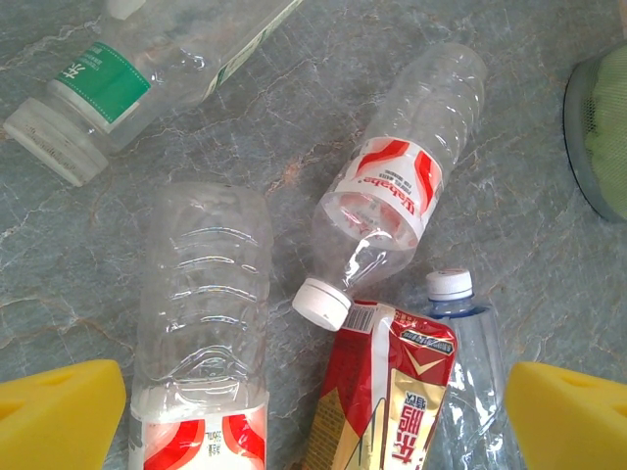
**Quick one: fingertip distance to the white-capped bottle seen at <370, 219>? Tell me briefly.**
Estimated at 0.147 m.

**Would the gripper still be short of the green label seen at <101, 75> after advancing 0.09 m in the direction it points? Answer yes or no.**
yes

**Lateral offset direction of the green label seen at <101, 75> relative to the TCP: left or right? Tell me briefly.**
left

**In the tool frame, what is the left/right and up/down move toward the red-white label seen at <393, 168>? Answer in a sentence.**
Move 0.046 m right and 0.008 m up to align with the red-white label seen at <393, 168>.

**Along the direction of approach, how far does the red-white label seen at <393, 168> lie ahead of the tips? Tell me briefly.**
I'd say 0.154 m.

